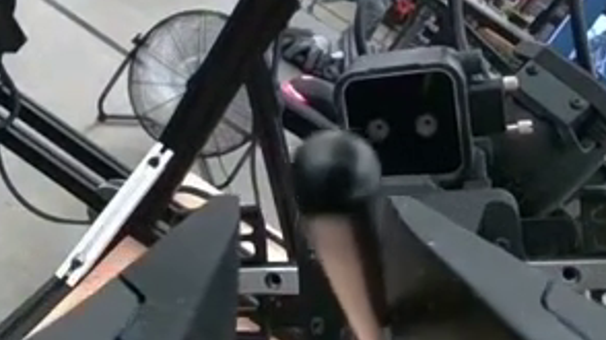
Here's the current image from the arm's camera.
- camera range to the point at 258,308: 26.6 cm
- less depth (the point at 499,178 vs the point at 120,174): the point at 499,178
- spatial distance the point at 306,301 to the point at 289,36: 109.6 cm
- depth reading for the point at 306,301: 24.0 cm
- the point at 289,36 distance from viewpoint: 129.1 cm
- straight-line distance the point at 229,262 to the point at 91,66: 307.6 cm
